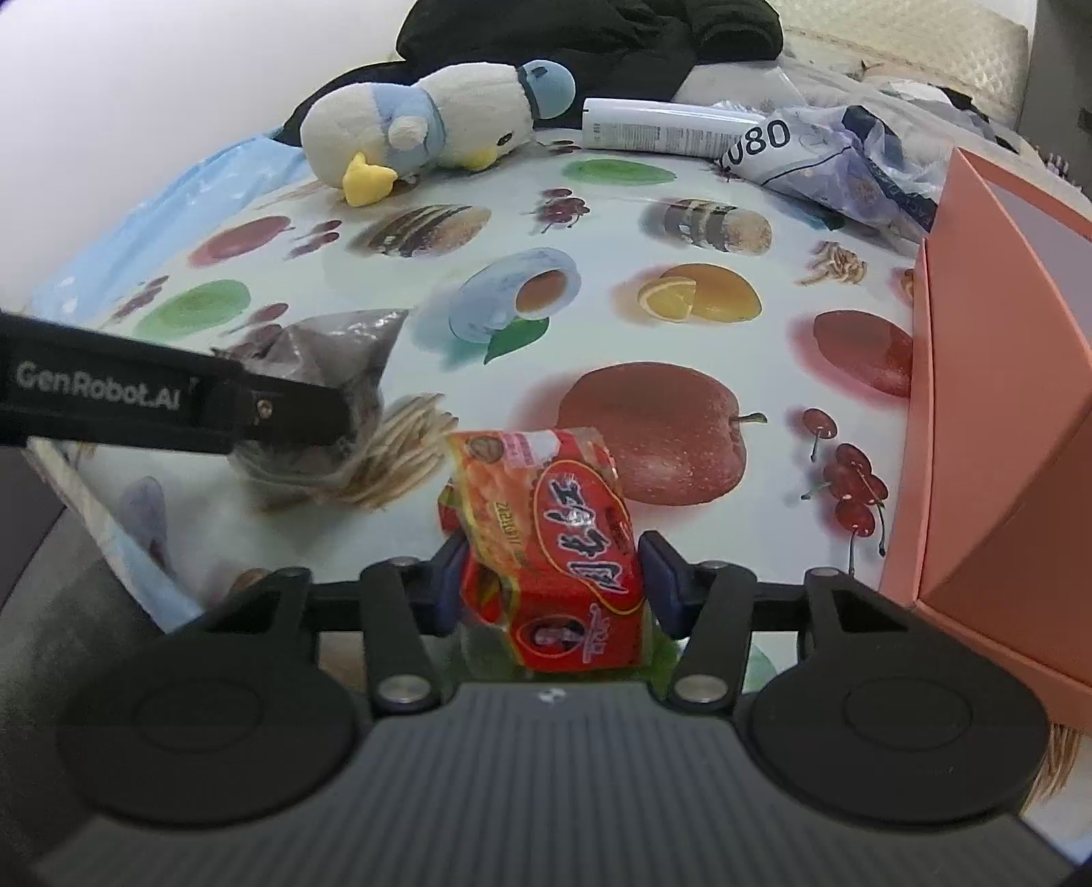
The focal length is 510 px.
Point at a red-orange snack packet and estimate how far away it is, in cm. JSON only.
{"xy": [544, 516], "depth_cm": 12.6}
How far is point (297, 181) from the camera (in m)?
0.48
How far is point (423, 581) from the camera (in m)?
0.10
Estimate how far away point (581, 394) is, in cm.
23.1
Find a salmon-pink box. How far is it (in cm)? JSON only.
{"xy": [976, 278], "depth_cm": 15.6}
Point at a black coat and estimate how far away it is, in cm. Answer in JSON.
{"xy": [620, 47], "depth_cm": 55.1}
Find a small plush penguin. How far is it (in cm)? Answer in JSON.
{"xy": [366, 136], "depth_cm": 35.6}
